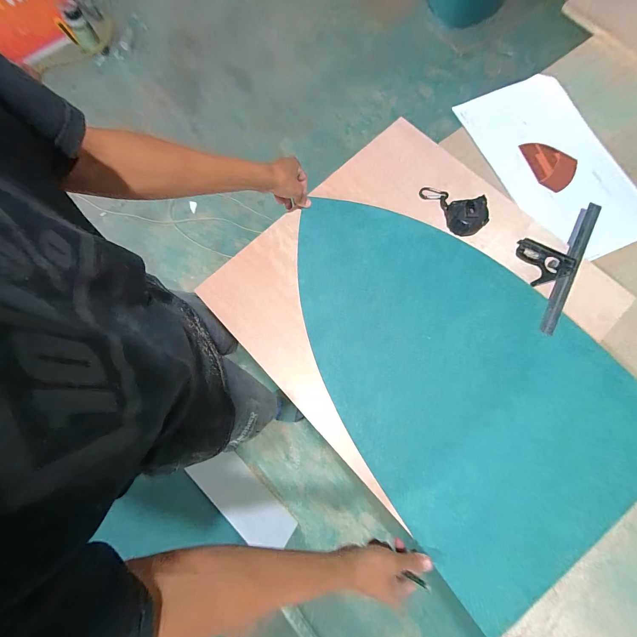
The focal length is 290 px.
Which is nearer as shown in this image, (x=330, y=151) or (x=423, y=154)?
(x=423, y=154)

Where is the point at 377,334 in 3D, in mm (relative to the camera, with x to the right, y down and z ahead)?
(111, 30, 549)

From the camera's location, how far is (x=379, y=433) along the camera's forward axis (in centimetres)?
50.9

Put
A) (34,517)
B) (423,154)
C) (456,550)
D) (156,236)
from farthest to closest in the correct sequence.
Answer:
1. (156,236)
2. (423,154)
3. (456,550)
4. (34,517)

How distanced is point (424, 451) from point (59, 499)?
474mm

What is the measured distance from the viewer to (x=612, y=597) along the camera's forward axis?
457 mm

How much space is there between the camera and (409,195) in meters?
0.614

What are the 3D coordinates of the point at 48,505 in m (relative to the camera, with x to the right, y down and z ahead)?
(-0.177, 0.123, 0.193)

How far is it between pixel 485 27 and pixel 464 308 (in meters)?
2.121

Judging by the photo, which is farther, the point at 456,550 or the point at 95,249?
the point at 456,550

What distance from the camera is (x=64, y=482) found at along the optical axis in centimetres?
20.7

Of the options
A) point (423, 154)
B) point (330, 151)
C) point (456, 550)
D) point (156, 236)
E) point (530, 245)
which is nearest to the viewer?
point (456, 550)

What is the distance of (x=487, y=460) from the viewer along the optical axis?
48.2cm

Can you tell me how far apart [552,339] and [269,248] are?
0.555 metres

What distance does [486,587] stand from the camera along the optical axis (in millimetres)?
445

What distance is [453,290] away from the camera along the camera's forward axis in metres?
0.553

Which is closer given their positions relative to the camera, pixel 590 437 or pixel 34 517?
pixel 34 517

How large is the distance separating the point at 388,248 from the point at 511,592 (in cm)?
59.0

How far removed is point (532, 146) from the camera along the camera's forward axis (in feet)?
2.109

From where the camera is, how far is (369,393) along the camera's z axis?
20.62 inches

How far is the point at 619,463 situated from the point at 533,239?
0.405 meters

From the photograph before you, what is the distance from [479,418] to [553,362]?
170 millimetres

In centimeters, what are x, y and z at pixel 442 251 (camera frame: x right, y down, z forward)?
(24.3, -13.1, 57.8)
